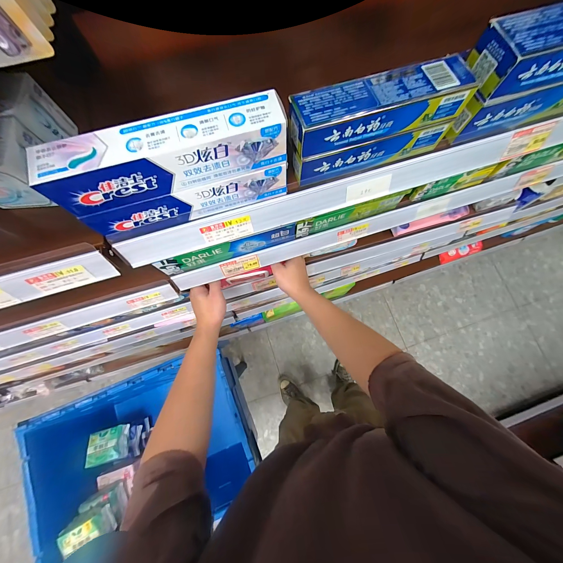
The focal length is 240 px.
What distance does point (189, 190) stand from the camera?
24.1 cm

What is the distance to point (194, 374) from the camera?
1.401 feet

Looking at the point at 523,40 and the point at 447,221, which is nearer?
the point at 523,40

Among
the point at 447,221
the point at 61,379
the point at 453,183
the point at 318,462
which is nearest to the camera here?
the point at 318,462

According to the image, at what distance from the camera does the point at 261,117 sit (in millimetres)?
203

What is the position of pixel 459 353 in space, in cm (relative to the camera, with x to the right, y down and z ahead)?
(117.9, 47.6, 158.5)

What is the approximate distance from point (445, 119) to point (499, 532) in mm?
380

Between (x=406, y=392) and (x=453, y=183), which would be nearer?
(x=406, y=392)

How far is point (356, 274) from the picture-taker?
111.4 cm

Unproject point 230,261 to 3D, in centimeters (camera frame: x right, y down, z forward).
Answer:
(-9.3, -3.6, 43.0)

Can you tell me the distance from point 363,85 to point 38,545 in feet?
4.09

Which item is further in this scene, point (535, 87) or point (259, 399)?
point (259, 399)

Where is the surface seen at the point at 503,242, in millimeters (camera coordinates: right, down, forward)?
(1538, -269, 1653)

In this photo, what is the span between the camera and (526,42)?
22.7cm

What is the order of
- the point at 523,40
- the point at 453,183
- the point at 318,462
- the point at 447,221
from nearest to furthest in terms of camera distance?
the point at 523,40 → the point at 318,462 → the point at 453,183 → the point at 447,221

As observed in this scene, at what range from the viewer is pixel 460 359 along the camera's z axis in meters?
1.58

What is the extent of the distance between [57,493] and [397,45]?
1.49 metres

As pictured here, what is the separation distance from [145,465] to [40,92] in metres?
0.48

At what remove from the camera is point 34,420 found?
0.71 m

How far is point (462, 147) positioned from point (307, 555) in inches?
20.47

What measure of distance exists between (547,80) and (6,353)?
1099 millimetres

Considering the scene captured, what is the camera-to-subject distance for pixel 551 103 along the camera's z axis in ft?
0.98

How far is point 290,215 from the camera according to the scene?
31.6cm
